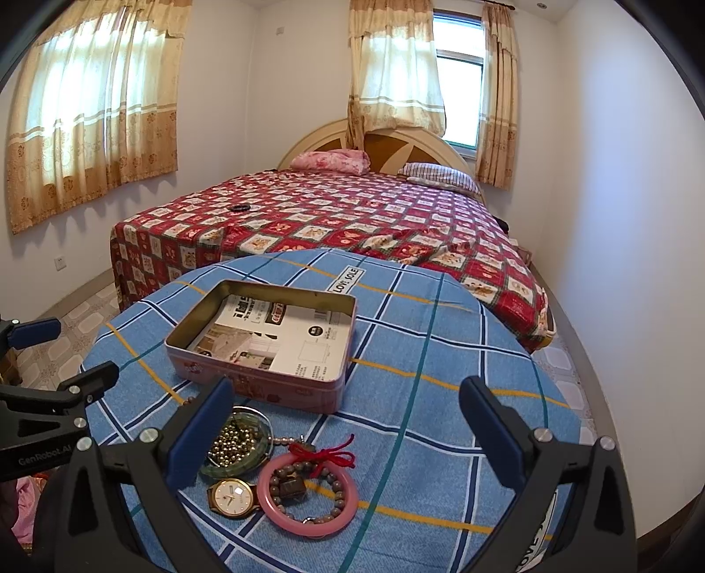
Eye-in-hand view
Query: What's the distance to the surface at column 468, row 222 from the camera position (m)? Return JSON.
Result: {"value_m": 0.985}
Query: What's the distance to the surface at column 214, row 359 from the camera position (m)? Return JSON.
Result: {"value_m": 0.236}
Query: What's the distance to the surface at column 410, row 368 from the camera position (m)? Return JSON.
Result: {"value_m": 0.301}
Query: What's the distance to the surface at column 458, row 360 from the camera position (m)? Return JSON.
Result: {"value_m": 0.311}
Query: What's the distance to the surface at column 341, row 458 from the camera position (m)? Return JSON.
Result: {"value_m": 0.188}
